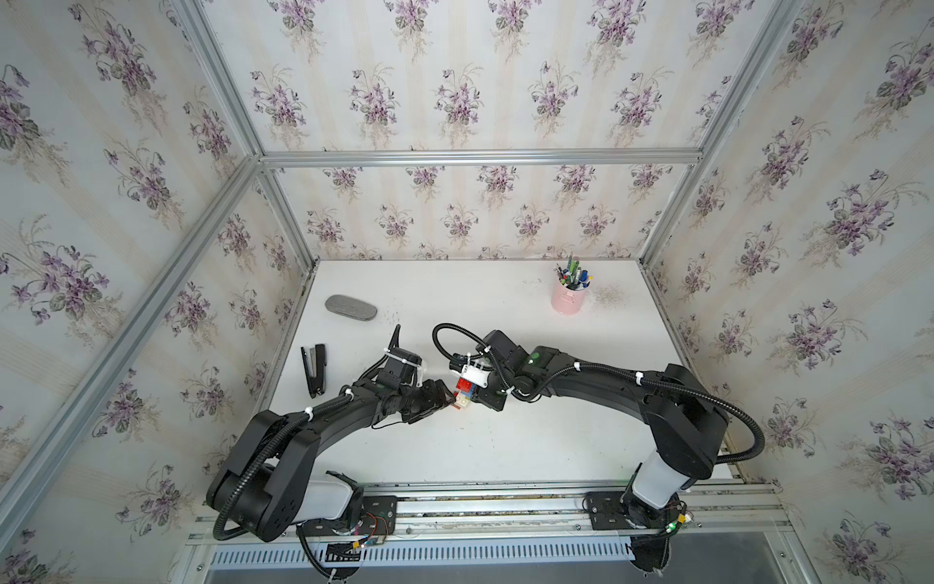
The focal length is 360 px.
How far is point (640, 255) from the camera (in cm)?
126.0
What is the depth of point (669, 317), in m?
1.138
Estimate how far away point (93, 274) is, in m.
0.549
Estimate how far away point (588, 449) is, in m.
0.837
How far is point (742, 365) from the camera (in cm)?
87.3
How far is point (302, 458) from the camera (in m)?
0.432
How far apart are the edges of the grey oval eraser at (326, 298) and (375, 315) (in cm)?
16.6
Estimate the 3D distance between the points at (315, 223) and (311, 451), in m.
0.863
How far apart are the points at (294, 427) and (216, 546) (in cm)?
49.2
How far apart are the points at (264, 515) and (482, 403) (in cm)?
42.7
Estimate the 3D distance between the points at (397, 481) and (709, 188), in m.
1.096
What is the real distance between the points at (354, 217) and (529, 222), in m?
0.559
